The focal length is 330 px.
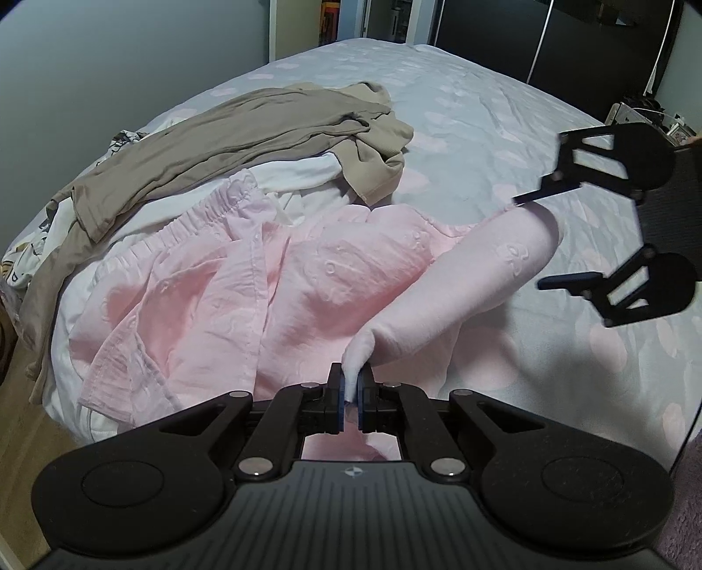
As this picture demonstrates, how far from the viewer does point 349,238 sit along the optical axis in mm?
228

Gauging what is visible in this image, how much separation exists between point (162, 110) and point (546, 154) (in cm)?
160.5

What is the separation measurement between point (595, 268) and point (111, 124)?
1.67m

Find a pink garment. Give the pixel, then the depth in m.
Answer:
[307, 281], 0.214 m

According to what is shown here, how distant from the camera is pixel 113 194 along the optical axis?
0.24 meters

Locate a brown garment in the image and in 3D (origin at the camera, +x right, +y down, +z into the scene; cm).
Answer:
(246, 136), at (-12.0, -17.7, 32.5)

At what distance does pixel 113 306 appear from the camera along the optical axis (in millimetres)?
180

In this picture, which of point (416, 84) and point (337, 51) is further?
point (337, 51)

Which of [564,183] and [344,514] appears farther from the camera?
[564,183]

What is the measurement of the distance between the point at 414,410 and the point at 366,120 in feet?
1.32

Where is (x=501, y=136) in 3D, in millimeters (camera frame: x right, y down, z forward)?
(326, -346, 608)

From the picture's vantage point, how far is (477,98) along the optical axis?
2.507 feet

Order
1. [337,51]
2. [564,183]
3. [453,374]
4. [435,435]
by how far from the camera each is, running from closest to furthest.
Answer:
[435,435]
[564,183]
[453,374]
[337,51]

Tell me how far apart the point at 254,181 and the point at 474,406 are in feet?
0.84

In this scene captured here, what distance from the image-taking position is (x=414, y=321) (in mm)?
155

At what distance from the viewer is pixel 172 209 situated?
24.8cm

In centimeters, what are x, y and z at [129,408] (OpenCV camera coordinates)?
(-13.7, 7.0, 15.8)

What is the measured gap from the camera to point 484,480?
0.172ft

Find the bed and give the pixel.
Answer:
(461, 114)

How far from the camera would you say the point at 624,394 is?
0.886 feet
